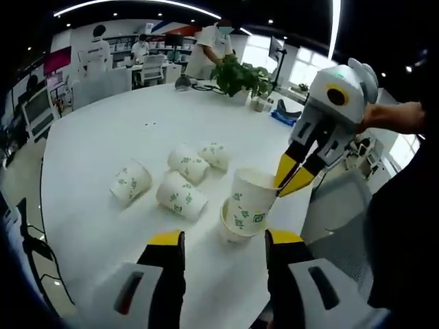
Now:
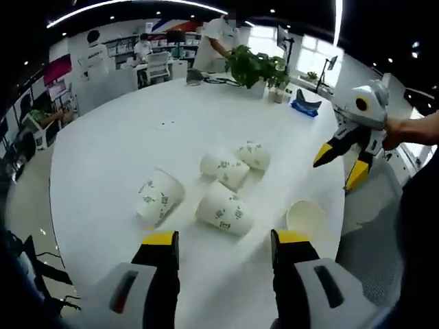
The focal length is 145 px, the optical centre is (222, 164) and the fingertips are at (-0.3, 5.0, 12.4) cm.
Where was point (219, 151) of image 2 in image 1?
[184, 149]
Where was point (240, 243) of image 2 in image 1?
[193, 228]
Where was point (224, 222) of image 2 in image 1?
[177, 205]
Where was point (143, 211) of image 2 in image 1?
[116, 190]
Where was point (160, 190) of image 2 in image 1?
[131, 176]
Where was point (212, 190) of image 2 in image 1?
[170, 178]
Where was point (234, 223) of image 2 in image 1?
[186, 207]
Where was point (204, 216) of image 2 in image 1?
[163, 200]
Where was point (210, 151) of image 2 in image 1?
[179, 149]
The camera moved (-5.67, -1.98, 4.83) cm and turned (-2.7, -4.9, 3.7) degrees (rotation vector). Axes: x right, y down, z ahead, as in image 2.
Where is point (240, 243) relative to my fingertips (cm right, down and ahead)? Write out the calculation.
In image 1: (193, 228)
Lens distortion: too large to triangulate
Depth ≈ 21.7 cm
Right of the camera ≈ 3.0 cm
Down from the camera ≈ 13.4 cm
From the fingertips = (right, down, depth) - fingertips = (3.0, 13.4, 21.7) - (-0.3, 5.0, 12.4) = (3.3, 8.4, 9.3) cm
Would the fingertips close on that exact spot? no
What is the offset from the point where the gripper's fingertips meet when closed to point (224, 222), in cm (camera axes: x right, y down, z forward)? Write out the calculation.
In image 1: (177, 205)
Lens distortion: too large to triangulate
Depth ≈ 20.0 cm
Right of the camera ≈ 0.3 cm
Down from the camera ≈ 8.5 cm
From the fingertips = (right, down, depth) - fingertips = (0.3, 8.5, 20.0) - (-0.3, 5.0, 12.4) = (0.6, 3.5, 7.6) cm
Would the fingertips close on that exact spot? no
